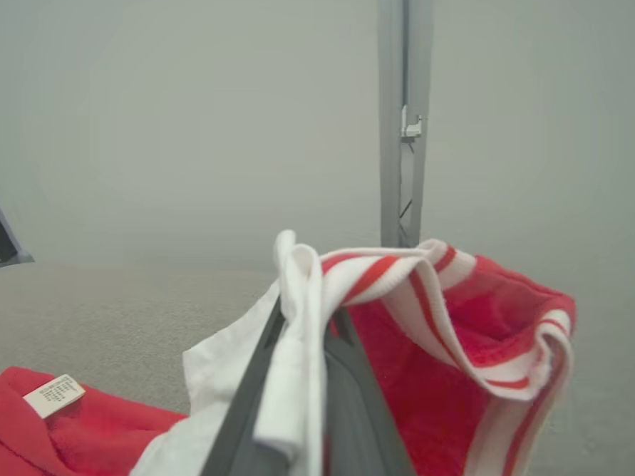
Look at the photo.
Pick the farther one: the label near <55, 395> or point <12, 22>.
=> point <12, 22>
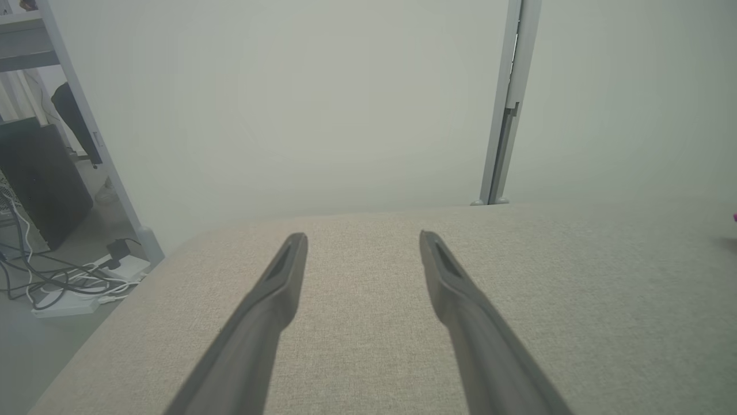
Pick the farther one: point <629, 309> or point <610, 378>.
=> point <629, 309>
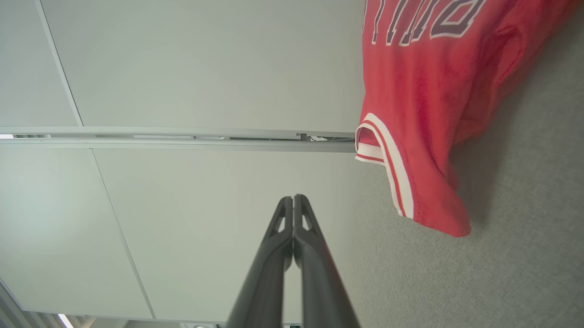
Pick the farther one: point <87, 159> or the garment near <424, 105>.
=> point <87, 159>
